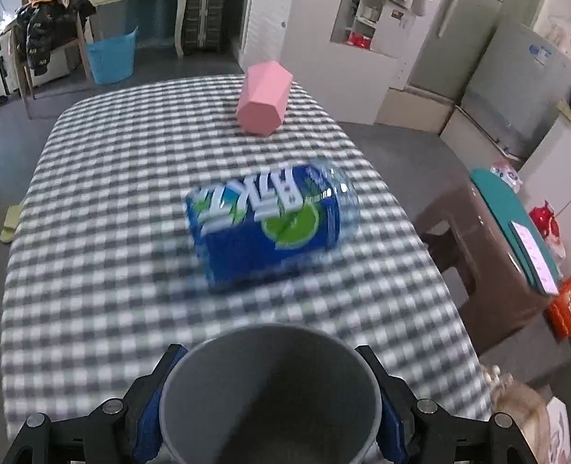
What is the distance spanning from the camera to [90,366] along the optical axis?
0.142m

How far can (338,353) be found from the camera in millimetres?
92

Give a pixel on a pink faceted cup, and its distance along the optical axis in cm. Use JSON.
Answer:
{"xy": [264, 99], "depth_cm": 28.8}

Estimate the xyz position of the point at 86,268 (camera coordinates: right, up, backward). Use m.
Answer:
(-0.154, -0.023, -0.184)

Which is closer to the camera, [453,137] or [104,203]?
[104,203]

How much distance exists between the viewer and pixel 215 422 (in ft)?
0.311

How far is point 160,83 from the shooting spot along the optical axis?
37.4cm

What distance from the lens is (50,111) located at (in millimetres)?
1186

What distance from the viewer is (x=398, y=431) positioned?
6.0cm

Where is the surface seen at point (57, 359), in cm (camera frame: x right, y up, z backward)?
(-15.8, -8.2, -13.7)

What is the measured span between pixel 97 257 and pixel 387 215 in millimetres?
268

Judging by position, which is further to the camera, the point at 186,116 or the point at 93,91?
the point at 93,91

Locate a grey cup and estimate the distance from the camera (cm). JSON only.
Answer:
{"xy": [275, 441], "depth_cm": 10.9}

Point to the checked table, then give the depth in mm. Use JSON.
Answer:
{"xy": [103, 255], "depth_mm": 194}

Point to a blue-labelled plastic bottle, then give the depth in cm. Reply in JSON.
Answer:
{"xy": [275, 223], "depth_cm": 16.7}

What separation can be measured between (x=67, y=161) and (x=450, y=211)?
63.9 centimetres

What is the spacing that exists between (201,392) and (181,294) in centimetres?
11.0

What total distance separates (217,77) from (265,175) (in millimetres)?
334

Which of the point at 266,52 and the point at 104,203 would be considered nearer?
the point at 104,203

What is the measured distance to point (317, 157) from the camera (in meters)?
0.312

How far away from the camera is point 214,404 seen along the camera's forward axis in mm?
95
